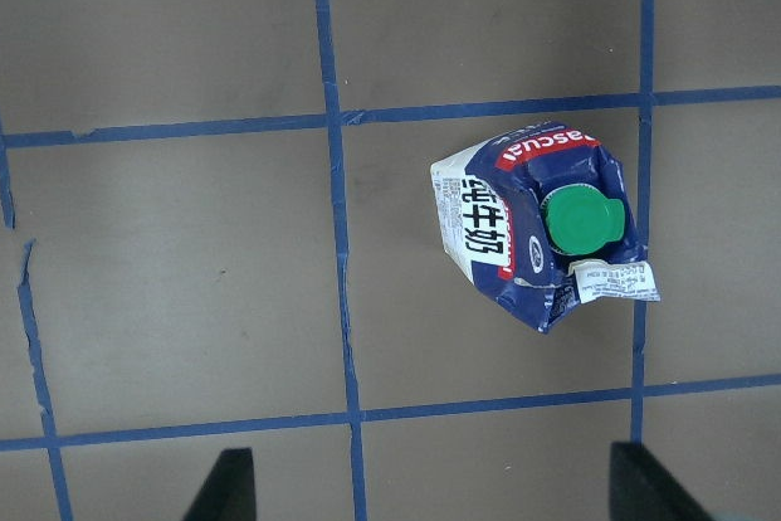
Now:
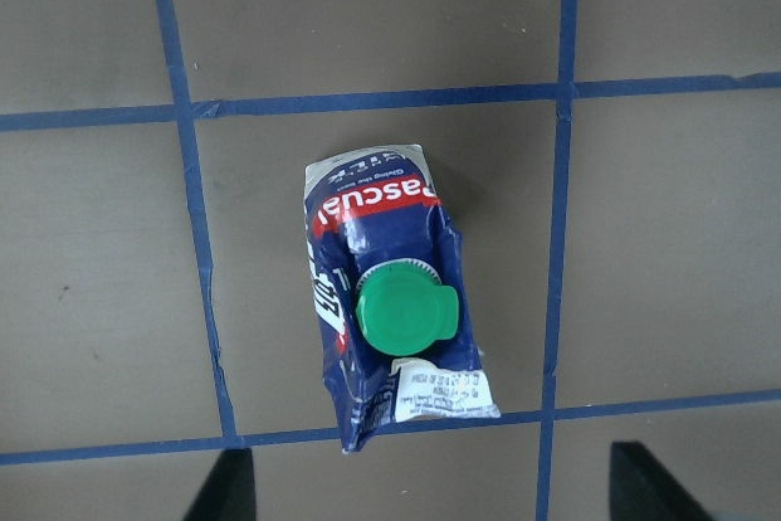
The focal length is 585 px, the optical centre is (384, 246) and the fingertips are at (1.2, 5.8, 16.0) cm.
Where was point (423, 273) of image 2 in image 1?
[593, 193]
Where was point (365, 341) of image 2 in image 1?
[553, 244]
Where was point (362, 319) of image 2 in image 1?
[551, 226]
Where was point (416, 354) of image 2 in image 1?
[593, 253]
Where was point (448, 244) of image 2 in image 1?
[611, 171]
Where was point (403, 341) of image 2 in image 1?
[583, 243]
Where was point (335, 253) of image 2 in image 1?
[525, 179]
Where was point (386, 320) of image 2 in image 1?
[569, 227]
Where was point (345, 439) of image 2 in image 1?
[537, 321]
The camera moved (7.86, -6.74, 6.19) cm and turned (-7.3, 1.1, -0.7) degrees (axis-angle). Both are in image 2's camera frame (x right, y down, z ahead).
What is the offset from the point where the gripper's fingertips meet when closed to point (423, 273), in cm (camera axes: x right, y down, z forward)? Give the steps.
Same point in image 1: (593, 193)
Lens distortion: small
Corrected for the turn = (593, 193) rotated by (7.3, -1.1, 0.7) degrees = (585, 120)
Disparity in x = 585 - 423 = 162 px
Pixels from centre = 585 - 384 = 201 px
Depth = (focal length * move right - pixels from centre * move ahead) / disparity = (585 * 7.86 - 201 * 6.19) / 162 = (4598.1 - 1244.19) / 162 = 3353.91 / 162 = 20.7 cm
Right of the camera = (x - centre x) * depth / focal length = (423 - 384) * 20.7 / 585 = 1.4 cm
Down from the camera = (y - centre y) * depth / focal length = (273 - 246) * 20.7 / 585 = 1.0 cm
From the fingertips = (right, down, depth) - fingertips = (1.4, 1.0, 20.7) - (1.2, 5.8, 16.0) = (0.2, -4.8, 4.7) cm
If I closed now, would that point be between the fingertips? no
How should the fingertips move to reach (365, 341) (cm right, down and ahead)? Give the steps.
Same point in image 1: (553, 244)
Lens distortion: small
Corrected for the turn = (553, 244) rotated by (7.3, -1.1, 0.7) degrees = (543, 171)
Disparity in x = 543 - 365 = 178 px
Pixels from centre = 543 - 384 = 159 px
Depth = (focal length * move right - pixels from centre * move ahead) / disparity = (585 * 7.86 - 159 * 6.19) / 178 = (4598.1 - 984.21) / 178 = 3613.89 / 178 = 20.3 cm
Right of the camera = (x - centre x) * depth / focal length = (365 - 384) * 20.3 / 585 = -0.7 cm
Down from the camera = (y - centre y) * depth / focal length = (341 - 246) * 20.3 / 585 = 3.3 cm
From the fingertips = (right, down, depth) - fingertips = (-0.7, 3.3, 20.3) - (1.2, 5.8, 16.0) = (-1.9, -2.5, 4.3) cm
If I closed now, would that point be between the fingertips? no
